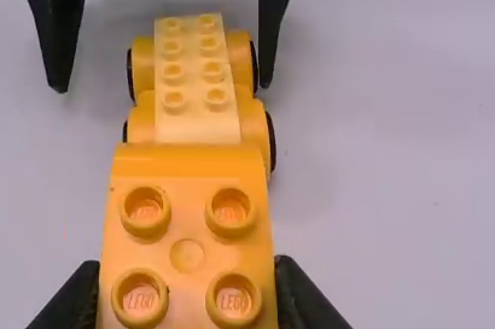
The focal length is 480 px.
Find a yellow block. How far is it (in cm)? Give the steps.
Location: (187, 306)
Edge pixels: (100, 270), (273, 270)
Size in the image = 273 − 100 = 173 px
Actual size ≈ 3.1 cm
Distance = focal length × actual size ÷ size in the image = 480 × 3.1 ÷ 173 = 8.6 cm
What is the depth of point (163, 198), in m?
0.090
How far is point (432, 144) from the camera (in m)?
0.212
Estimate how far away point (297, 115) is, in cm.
22.9
